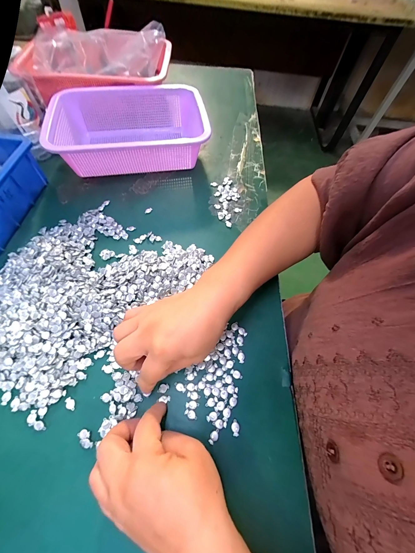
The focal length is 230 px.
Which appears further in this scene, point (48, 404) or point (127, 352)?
point (48, 404)

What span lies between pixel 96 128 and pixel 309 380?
55.9cm

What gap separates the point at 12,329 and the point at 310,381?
317 mm

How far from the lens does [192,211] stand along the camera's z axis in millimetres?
395

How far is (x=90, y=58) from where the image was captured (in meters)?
0.519

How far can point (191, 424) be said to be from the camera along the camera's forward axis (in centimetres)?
23.9

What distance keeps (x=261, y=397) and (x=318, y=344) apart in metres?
0.092

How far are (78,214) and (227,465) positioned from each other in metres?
0.392

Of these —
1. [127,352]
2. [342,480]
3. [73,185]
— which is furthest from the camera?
[73,185]

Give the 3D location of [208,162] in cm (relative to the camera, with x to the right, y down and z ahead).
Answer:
(0.2, -22.3, 45.0)

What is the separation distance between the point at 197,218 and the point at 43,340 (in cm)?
27.1

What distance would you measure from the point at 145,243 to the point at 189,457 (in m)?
0.270

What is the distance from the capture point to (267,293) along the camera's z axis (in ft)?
1.029

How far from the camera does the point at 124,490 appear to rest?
0.531ft

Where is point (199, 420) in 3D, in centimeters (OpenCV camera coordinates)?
(-0.8, 15.0, 24.1)

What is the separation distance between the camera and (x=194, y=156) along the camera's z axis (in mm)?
409

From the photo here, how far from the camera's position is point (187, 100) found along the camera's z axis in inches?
17.26

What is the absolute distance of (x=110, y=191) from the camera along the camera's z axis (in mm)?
406

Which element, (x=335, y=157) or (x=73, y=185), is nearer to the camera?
(x=73, y=185)

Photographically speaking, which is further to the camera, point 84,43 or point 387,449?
point 84,43

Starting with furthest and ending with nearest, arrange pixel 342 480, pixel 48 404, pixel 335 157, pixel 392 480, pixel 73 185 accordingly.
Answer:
pixel 335 157 > pixel 73 185 > pixel 48 404 > pixel 342 480 > pixel 392 480

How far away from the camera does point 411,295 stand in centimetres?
16.5

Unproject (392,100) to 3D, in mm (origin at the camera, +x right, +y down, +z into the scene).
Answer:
(1485, -1408, 1841)
